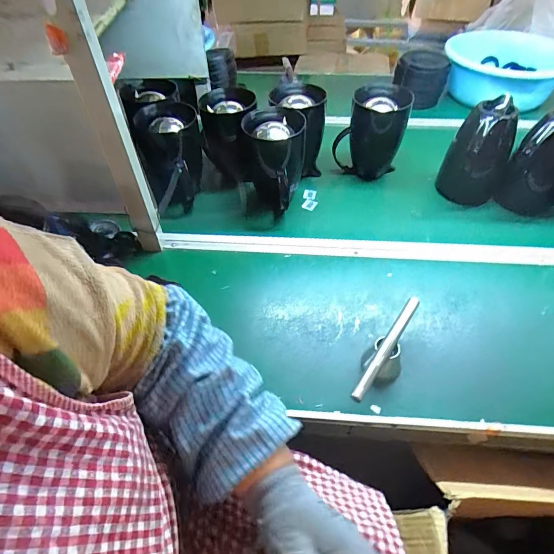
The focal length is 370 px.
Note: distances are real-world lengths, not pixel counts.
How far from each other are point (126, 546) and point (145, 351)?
14.2cm

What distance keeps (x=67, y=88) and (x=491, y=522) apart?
36.82 inches

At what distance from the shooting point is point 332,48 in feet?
6.148

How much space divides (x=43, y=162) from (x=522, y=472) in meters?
1.028

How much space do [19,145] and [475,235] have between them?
0.944 m

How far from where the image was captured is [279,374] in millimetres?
590

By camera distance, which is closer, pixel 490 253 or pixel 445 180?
pixel 490 253

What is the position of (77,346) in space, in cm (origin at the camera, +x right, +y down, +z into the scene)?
(-14.2, 5.0, 26.4)

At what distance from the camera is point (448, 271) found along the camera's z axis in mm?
736

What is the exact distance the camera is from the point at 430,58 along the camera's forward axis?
1.101 m

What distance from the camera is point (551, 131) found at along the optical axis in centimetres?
71.3

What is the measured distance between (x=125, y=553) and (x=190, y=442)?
9.8cm

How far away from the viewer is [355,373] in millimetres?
592

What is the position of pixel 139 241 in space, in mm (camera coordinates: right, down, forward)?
(-276, -71, 746)

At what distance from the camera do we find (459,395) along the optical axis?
0.588 metres

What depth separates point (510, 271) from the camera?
0.734 metres

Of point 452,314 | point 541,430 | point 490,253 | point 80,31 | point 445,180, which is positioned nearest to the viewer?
point 80,31

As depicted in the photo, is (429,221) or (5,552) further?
(429,221)

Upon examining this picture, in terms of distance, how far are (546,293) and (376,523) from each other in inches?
21.57

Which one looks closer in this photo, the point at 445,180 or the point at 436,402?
the point at 436,402

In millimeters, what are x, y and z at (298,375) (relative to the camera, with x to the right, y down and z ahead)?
(34, 156, 589)

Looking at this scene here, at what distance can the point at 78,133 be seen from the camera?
62.5cm

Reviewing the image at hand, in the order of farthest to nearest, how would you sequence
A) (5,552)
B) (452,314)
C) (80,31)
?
(452,314) > (80,31) > (5,552)
